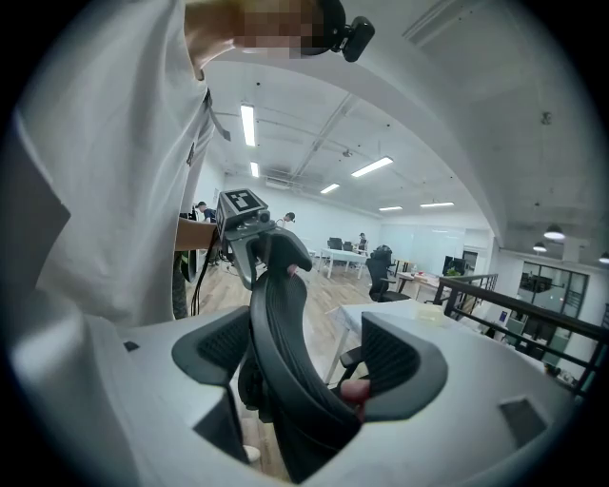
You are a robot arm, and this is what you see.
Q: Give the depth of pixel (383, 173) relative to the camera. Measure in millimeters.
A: 4231
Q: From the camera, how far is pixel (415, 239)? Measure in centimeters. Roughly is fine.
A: 502
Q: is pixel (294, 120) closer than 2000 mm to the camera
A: No
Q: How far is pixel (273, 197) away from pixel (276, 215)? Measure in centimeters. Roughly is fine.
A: 74
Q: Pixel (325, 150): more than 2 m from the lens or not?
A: Yes
